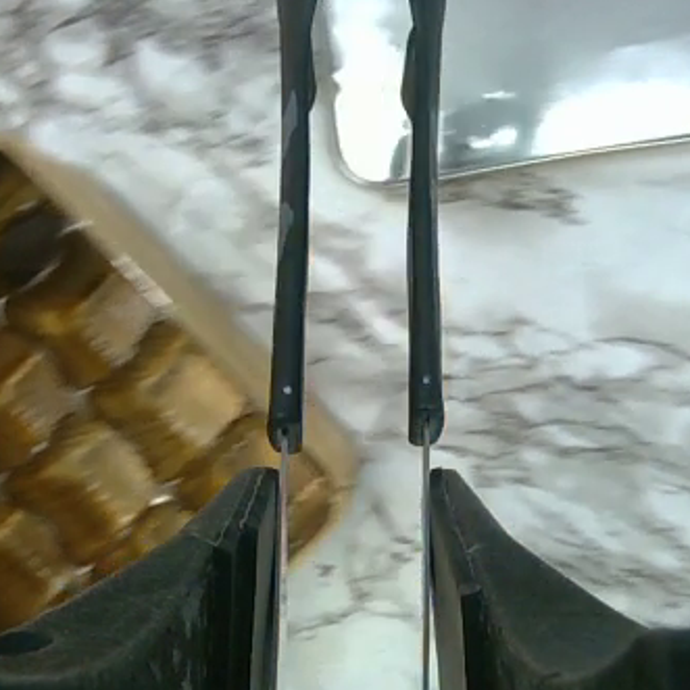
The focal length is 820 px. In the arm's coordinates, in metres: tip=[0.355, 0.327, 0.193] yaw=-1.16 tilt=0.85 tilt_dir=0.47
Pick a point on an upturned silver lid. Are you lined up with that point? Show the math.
Upturned silver lid: pixel (590, 3)
Spot straight below the gripper: (408, 423)
Error right in the picture ~ 0.072 m
Error up in the picture ~ 0.158 m
Picture right, in the arm's axes = (cos(yaw), sin(yaw)) = (cos(-1.16), sin(-1.16)) = (0.399, -0.917)
Picture up, in the arm's axes = (-sin(yaw), cos(yaw)) = (0.917, 0.399)
Move = error right * picture right + error up * picture up = 0.072 * (0.399, -0.917) + 0.158 * (0.917, 0.399) = (0.174, -0.003) m
New position = tip + move = (0.355, 0.327) + (0.174, -0.003) = (0.529, 0.324) m
Length of the move = sqrt(0.174**2 + (-0.003)**2) = 0.174 m
Lined up (within 0.02 m)? 0.174 >= 0.02, so no
